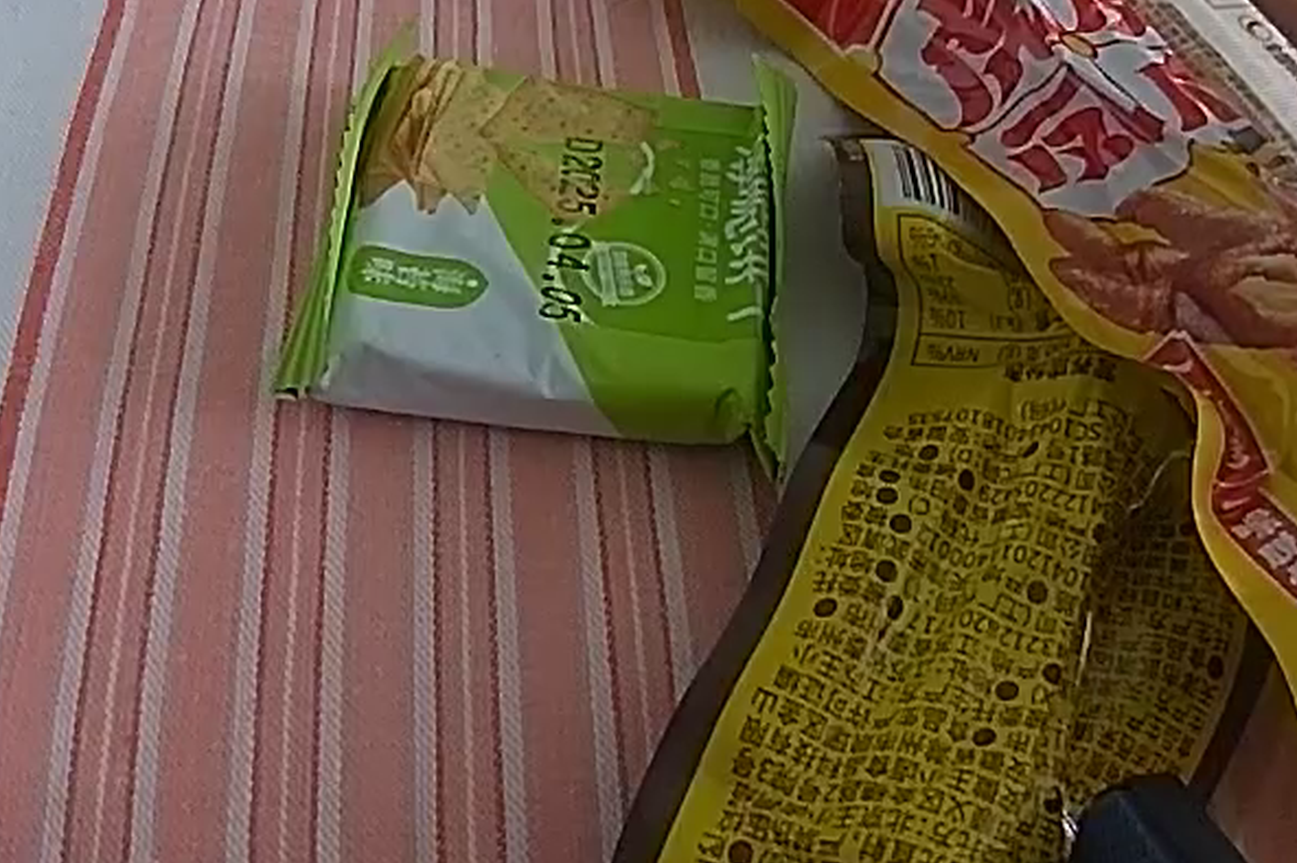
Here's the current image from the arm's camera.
Query: Which side border of the image, right or left, has less space between it and the yellow-and-black pouch?
Result: Right.
Query: In a mirror-image copy of this photo, is the yellow-and-black pouch to the left or right of the green cracker pack?
Result: Left.
